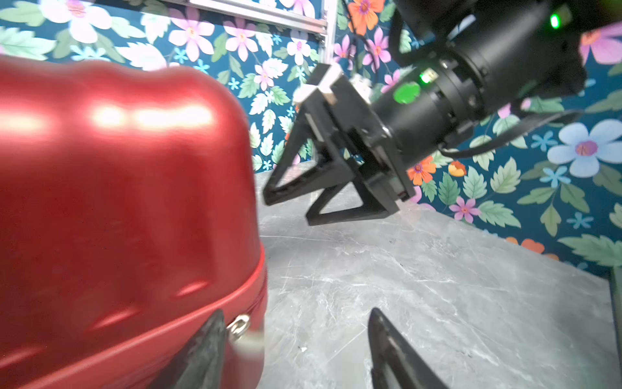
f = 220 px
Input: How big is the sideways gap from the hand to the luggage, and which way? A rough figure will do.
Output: Left by 7 cm
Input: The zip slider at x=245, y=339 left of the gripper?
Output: Yes
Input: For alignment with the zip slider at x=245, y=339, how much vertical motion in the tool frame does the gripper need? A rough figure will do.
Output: Down by 5 cm
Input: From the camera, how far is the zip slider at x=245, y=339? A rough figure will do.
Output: ~14 cm
